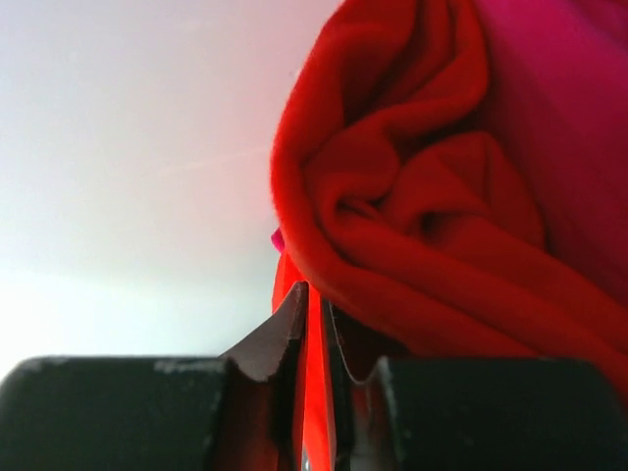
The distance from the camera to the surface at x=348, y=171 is 0.106 meters.
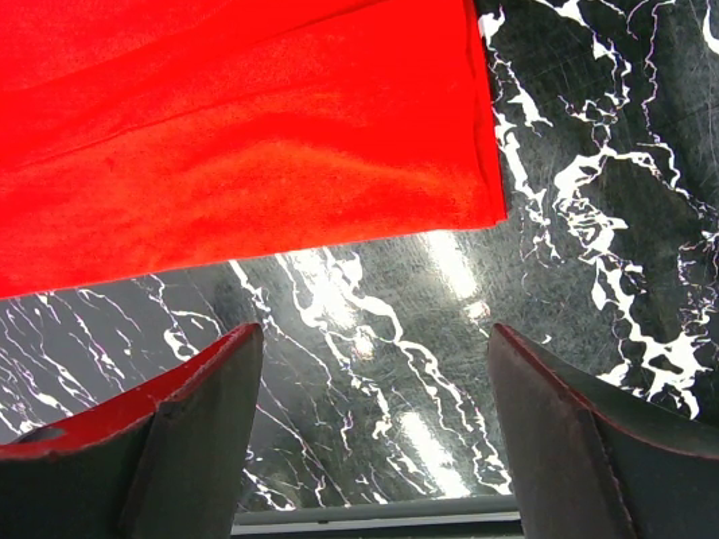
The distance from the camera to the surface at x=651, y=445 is 0.064 meters.
